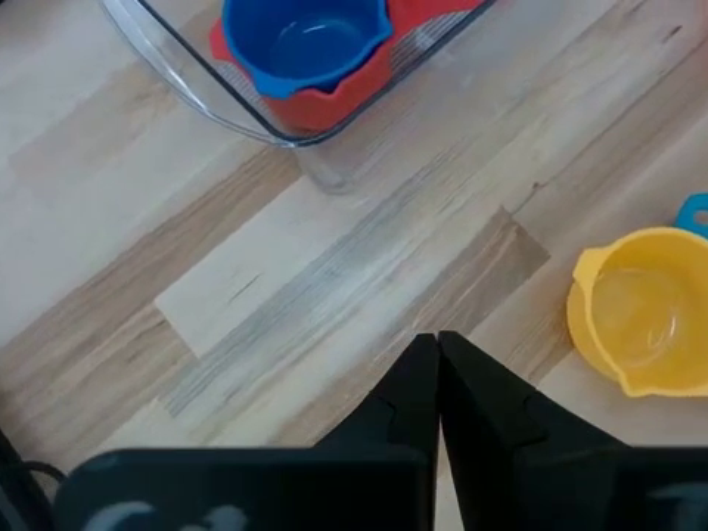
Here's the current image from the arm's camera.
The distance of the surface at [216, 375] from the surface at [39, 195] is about 0.156 m.
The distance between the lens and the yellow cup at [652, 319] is 0.246 m.
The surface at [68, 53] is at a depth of 0.318 m.
